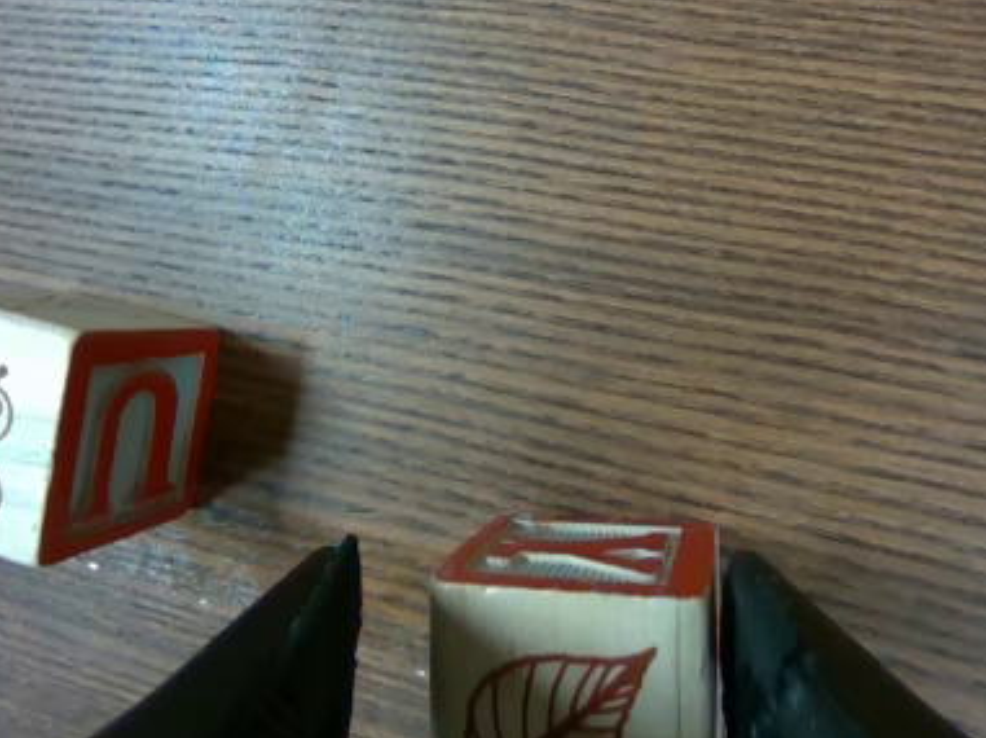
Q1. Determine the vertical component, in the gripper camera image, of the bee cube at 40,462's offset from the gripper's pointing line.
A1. Up 1.0cm.

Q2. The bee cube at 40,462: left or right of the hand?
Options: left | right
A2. left

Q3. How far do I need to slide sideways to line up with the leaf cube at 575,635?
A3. Right 0.4cm.

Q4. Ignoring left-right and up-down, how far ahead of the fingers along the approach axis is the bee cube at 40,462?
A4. 1.0cm.

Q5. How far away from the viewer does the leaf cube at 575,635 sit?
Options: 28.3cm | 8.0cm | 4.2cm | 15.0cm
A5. 8.0cm

